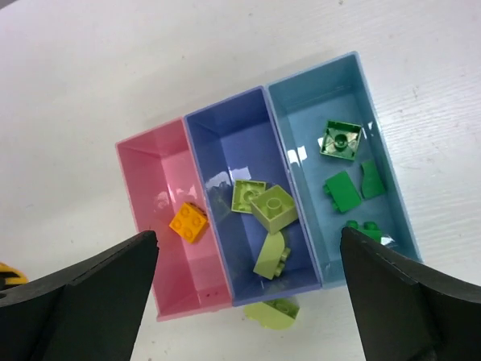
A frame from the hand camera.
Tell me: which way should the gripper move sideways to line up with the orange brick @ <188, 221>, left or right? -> Left
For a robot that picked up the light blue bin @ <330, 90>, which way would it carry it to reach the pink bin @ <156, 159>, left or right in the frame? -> Left
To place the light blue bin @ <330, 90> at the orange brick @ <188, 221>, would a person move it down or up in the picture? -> Down
